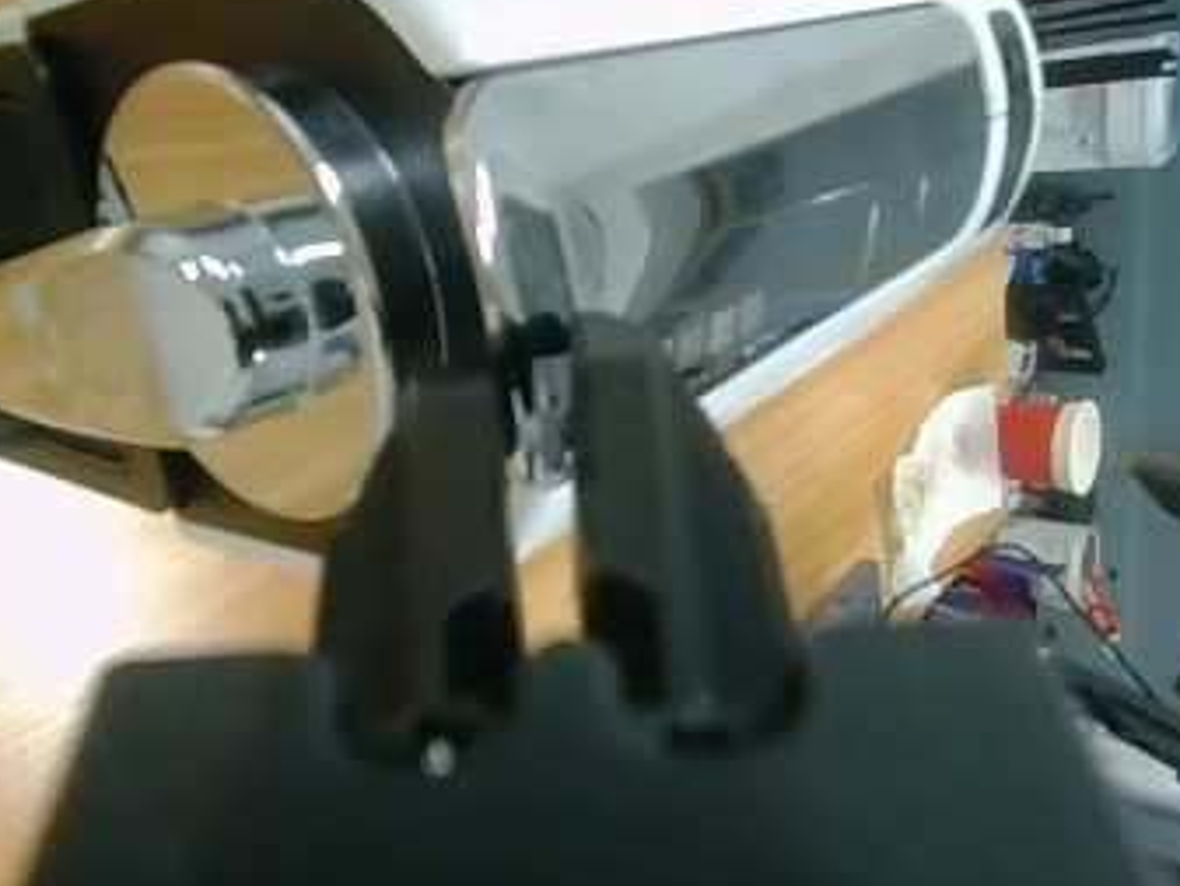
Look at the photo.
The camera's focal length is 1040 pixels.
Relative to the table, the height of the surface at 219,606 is 0.00m.
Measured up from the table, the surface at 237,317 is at 0.18m.
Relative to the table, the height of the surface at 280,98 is 0.18m.
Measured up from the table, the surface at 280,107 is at 0.18m.
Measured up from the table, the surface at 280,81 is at 0.18m.
